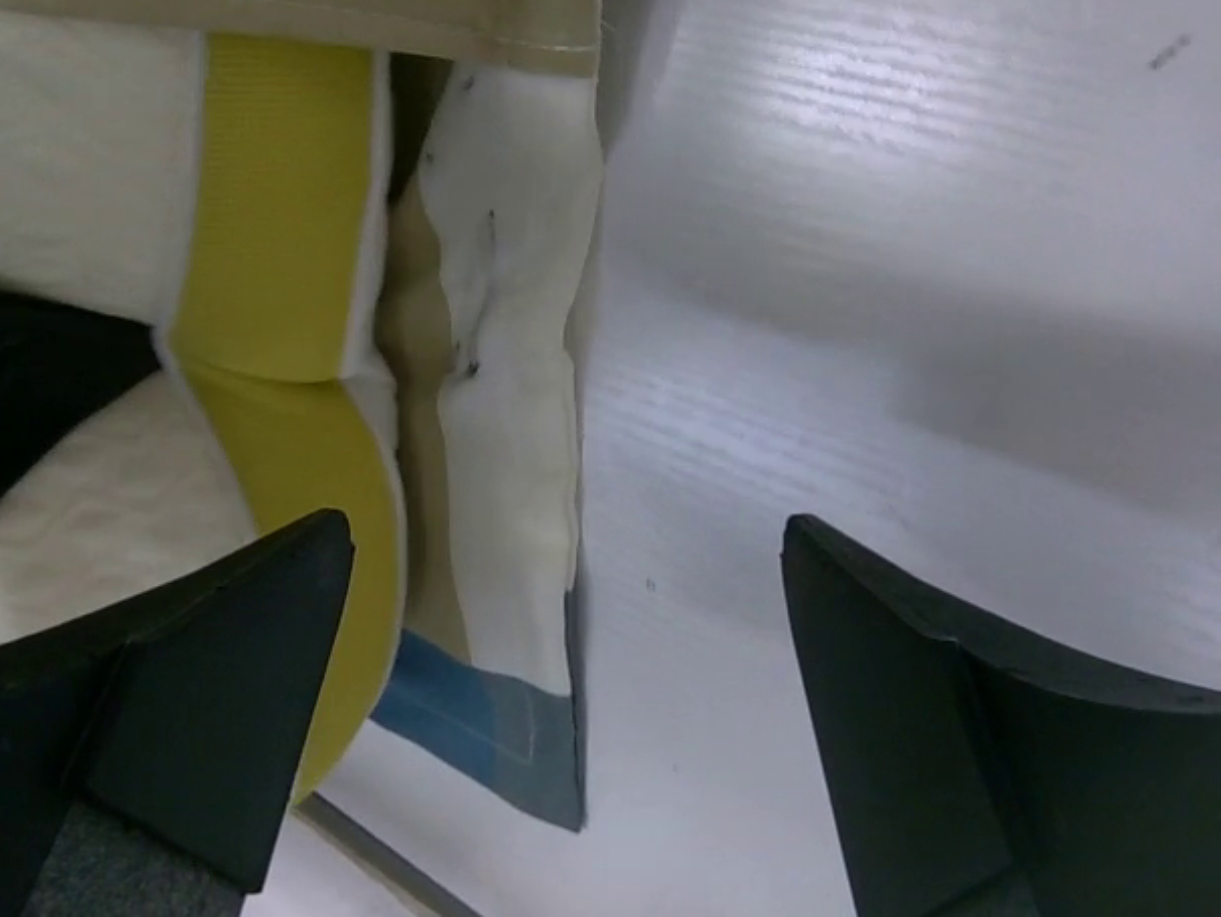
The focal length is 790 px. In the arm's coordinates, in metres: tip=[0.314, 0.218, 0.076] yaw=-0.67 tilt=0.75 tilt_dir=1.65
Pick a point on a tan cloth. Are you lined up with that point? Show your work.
Tan cloth: pixel (520, 9)
Where the gripper would land if lowered straight down: (704, 432)
Offset right in the image ≈ -0.030 m
Offset up in the image ≈ 0.094 m
Image right, in the arm's axes = (cos(yaw), sin(yaw)) = (cos(-0.67), sin(-0.67)) = (0.784, -0.621)
Image up, in the arm's axes = (-sin(yaw), cos(yaw)) = (0.621, 0.784)
Move = offset right × image right + offset up × image up = -0.030 × (0.784, -0.621) + 0.094 × (0.621, 0.784) = (0.035, 0.092) m
Target = tip + move = (0.314, 0.218) + (0.035, 0.092) = (0.349, 0.310) m
Length of the move = √(0.035² + 0.092²) = 0.098 m
Lined up (within 0.02 m)? 0.098 ≥ 0.02, so no
